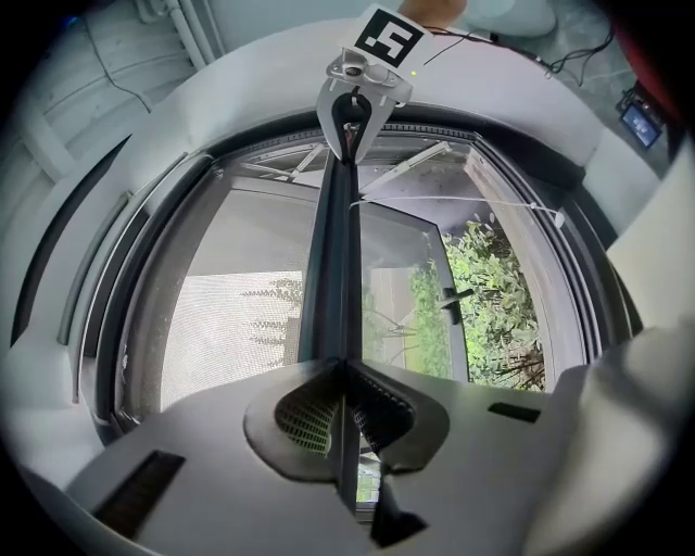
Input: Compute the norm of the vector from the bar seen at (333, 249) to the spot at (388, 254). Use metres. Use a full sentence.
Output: A straight line from the bar seen at (333, 249) to the spot at (388, 254) would be 0.402 meters long.
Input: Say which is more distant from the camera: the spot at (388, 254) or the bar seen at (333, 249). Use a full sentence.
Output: Given the spot at (388, 254) and the bar seen at (333, 249), the farther one from the lens is the spot at (388, 254).
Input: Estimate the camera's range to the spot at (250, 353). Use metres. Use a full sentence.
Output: The camera is separated from the spot at (250, 353) by 0.286 meters.
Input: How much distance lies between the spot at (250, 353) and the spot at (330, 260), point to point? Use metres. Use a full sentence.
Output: The real-world distance between the spot at (250, 353) and the spot at (330, 260) is approximately 0.289 meters.
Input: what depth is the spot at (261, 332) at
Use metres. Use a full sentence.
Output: From where the picture was taken, the spot at (261, 332) is about 0.309 meters away.
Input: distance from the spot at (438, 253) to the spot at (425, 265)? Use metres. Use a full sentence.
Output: The spot at (425, 265) lies at a distance from the spot at (438, 253) of about 0.082 meters.
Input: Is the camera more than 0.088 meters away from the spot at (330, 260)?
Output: yes
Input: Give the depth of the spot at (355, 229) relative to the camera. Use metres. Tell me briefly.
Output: The spot at (355, 229) is at a depth of 0.149 meters.
